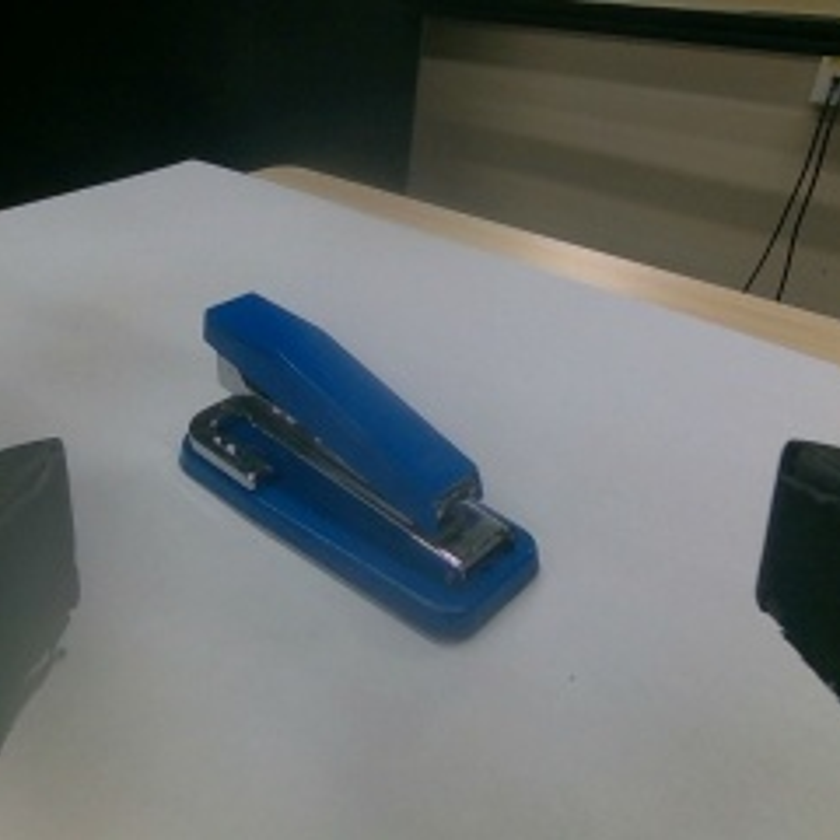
- In this picture, how far from the camera is the blue stapler? Measure in inches. Reply in plain English.
- Roughly 10.0 in.
- How much is the width of the blue stapler? Measure in inches. Reply in plain English.
- Something like 2.2 in.
